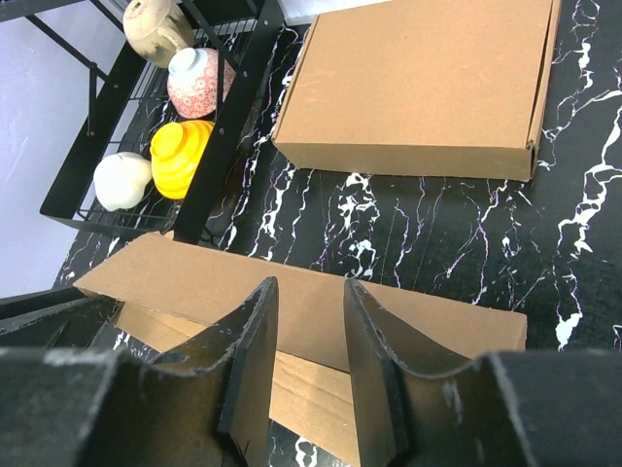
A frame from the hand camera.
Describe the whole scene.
The view looks down at a black surface with white marble-like veins, where a flat brown box lies at the top and more brown cardboard lies behind the dark gripper jaws. On the left, a black rack holds several rounded items, including a yellow one, a white one and a reddish patterned one. A pale wall or panel is visible behind the rack.
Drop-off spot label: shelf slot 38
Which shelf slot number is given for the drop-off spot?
Slot 38
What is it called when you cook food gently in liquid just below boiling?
Simmering
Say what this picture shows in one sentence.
A gripper's two dark jaws are in front of brown cardboard on a black marbled surface, with another flat cardboard box and a black rack of colorful items nearby.
what is distance of the paper box at pixel (174,277) to the camera
Measure in metres.
0.236 meters
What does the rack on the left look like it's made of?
The black rack appears to be made of metal.
